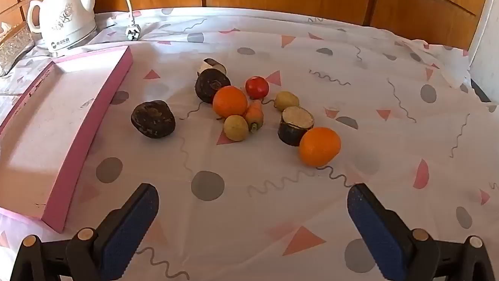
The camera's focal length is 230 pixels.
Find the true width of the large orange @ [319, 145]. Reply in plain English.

4.1cm or so.

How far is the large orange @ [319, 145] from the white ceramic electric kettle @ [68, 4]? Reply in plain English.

That's roughly 56.0cm.

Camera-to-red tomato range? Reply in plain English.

It's roughly 28.7cm from the lens.

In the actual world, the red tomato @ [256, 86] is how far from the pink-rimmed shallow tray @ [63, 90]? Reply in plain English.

Close to 31.2cm.

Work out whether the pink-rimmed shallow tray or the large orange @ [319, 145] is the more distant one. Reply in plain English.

That's the pink-rimmed shallow tray.

